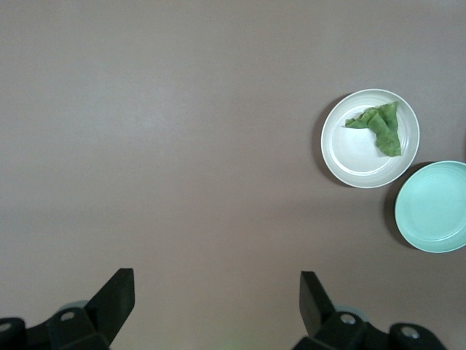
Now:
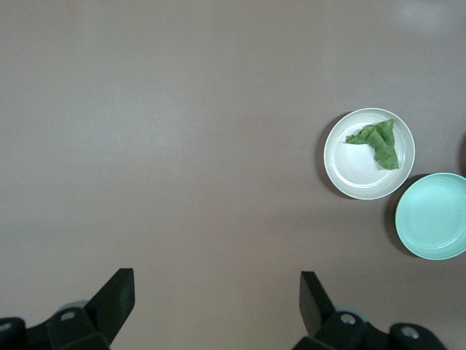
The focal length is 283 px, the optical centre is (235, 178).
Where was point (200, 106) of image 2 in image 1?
[189, 84]
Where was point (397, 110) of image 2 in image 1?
[402, 92]
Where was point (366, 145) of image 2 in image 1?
[367, 130]
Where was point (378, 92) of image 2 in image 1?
[383, 73]
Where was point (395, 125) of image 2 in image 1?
[399, 108]
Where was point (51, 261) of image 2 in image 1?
[32, 247]
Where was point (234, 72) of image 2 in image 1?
[227, 48]
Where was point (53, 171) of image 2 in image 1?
[33, 153]
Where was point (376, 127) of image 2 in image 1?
[379, 111]
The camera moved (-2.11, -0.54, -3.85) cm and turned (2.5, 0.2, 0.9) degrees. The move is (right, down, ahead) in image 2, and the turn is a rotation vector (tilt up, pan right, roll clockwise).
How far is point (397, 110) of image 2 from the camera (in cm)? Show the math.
In image 1: (402, 92)
Lens distortion: small
Without the rotation = (402, 92) rotated by (-2.5, -0.2, -0.9) degrees = (397, 103)
Disparity in y = 103 - 110 = -7 px, too small to triangulate
Depth by eye: about 62.1 cm
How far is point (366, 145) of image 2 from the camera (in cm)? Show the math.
In image 1: (367, 130)
Lens distortion: small
Without the rotation = (367, 130) rotated by (-2.5, -0.2, -0.9) degrees = (364, 141)
Disparity in y = 141 - 145 = -4 px, too small to triangulate
Depth by eye: about 62.2 cm
